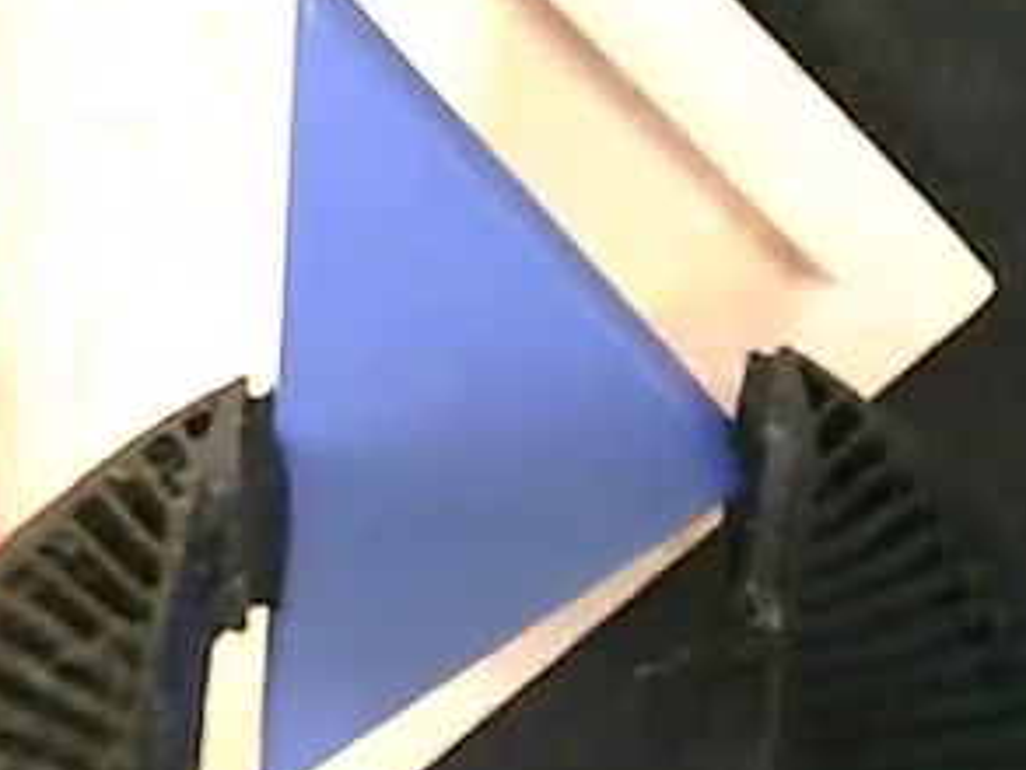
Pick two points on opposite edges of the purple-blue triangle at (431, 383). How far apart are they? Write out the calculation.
Real span ≈ 3.3 cm
Opposite edges: (282, 377), (702, 394)
Span in pixels = √((702 - 282)² + (394 - 377)²) = 420 px
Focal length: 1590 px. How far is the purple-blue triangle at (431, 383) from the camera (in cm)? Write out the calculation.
Distance from the camera = focal length · real span / span in pixels = 1590 · 3.3 / 420 = 12.5 cm
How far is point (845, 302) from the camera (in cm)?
13.6
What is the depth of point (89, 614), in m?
0.10
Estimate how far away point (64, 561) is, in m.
0.10
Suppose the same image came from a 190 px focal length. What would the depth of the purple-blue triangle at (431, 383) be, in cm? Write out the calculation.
Distance from the camera = focal length · real span / span in pixels = 190 · 3.3 / 420 = 1.5 cm
